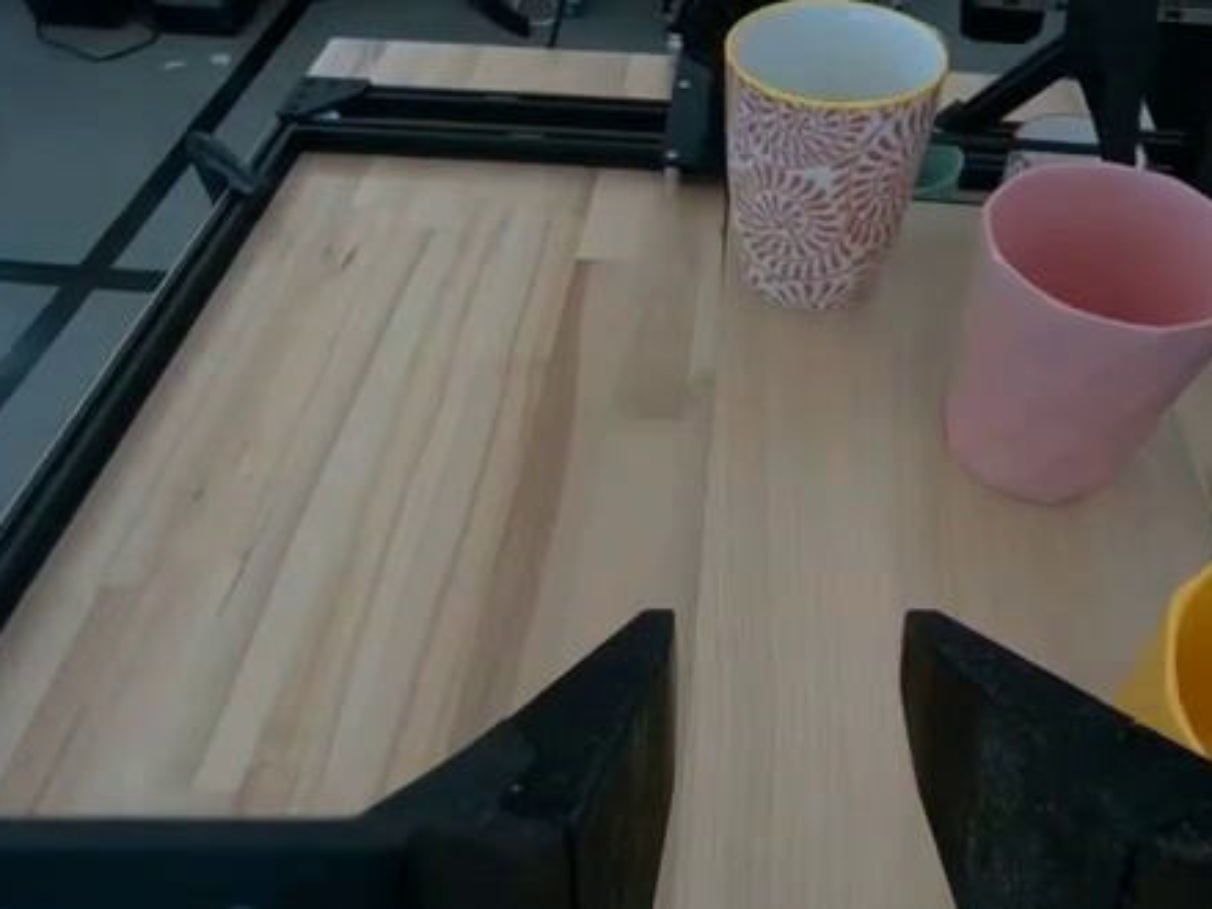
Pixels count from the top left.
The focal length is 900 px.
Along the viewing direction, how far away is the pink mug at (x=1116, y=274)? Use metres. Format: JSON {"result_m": 0.330}
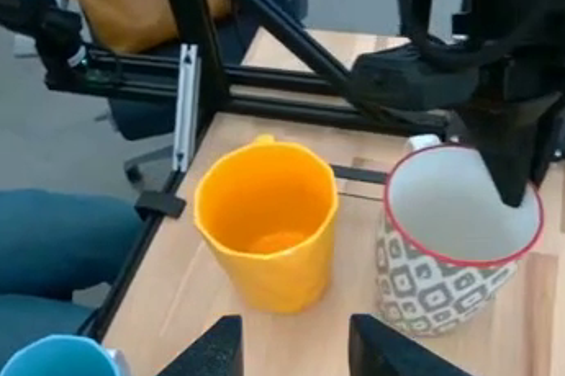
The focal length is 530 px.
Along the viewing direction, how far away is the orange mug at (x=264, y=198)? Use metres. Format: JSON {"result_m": 0.365}
